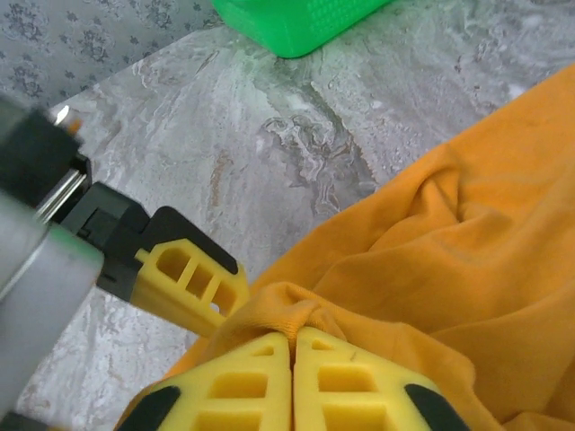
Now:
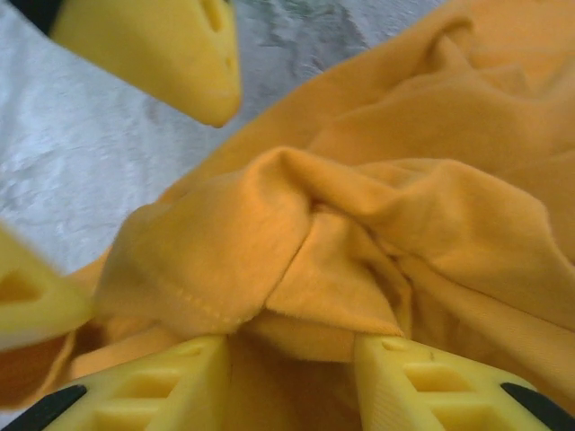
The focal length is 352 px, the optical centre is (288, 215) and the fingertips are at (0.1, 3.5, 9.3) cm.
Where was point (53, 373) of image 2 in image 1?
out of view
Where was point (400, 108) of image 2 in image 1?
[382, 259]
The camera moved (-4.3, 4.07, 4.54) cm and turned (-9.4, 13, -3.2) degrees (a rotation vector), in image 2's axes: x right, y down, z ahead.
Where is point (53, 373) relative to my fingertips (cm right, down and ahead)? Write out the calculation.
Same point in image 1: out of view, so can't triangulate
Estimated depth ≈ 11.9 cm
Right of the camera ≈ -8.1 cm
Down from the camera ≈ 5.4 cm
Offset = (right, down, depth) - fingertips = (-8.1, 5.4, 11.9) - (0.1, 3.5, 9.3) = (-8.2, 1.9, 2.6) cm
Between the fingers? no
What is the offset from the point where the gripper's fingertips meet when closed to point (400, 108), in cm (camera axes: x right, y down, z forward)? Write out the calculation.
Same point in image 1: (382, 259)
Lens distortion: small
With the camera's turn undone = (382, 259) rotated by (9.4, -13, 3.2) degrees = (299, 203)
Shift in x = 299 - 400 = -101 px
Pixels from centre = 299 - 288 = 11 px
Depth = (focal length · move right - pixels from centre · move ahead) / shift = (352 · (-4.3) - 11 · 4.54) / (-101) = (-1513.6 - 49.94) / (-101) = -1563.54 / (-101) = 15.5 cm
Right of the camera = (x - centre x) · depth / focal length = (400 - 288) · 15.5 / 352 = 4.9 cm
Down from the camera = (y - centre y) · depth / focal length = (108 - 215) · 15.5 / 352 = -4.7 cm
Offset = (right, down, depth) - fingertips = (4.9, -4.7, 15.5) - (0.1, 3.5, 9.3) = (4.8, -8.2, 6.2) cm
Between the fingers? no
